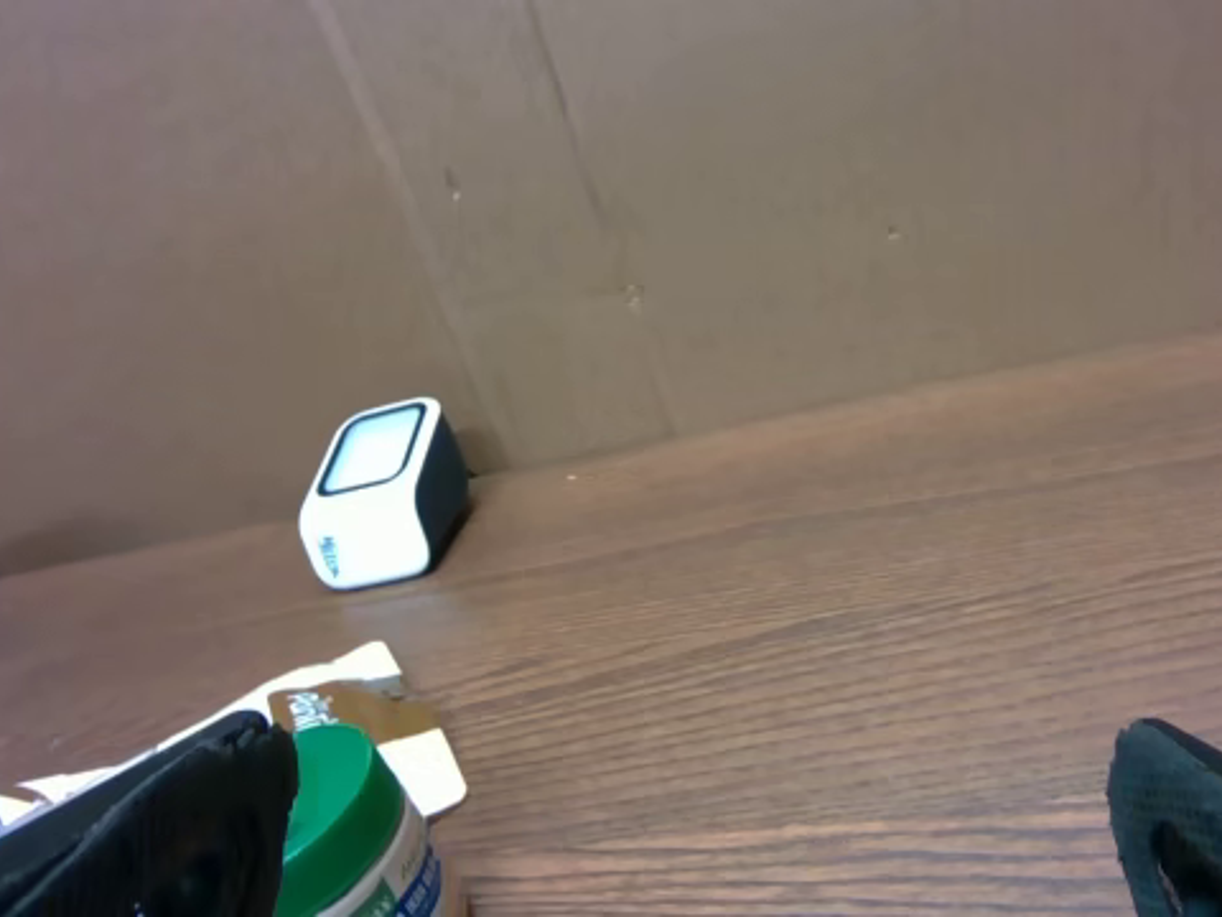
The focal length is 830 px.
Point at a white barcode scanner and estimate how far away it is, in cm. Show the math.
Pixel: (388, 497)
Edges: (301, 515), (466, 474)
Span in pixels = sqrt((466 - 301)^2 + (515 - 474)^2) = 170 px
Real span: about 11.8 cm
Distance = focal length * real span / span in pixels = 830 * 11.8 / 170 = 57.6 cm
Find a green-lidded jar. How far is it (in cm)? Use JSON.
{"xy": [360, 862], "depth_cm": 25.4}
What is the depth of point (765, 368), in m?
0.628
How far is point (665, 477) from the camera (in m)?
0.599
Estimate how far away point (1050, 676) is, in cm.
33.3
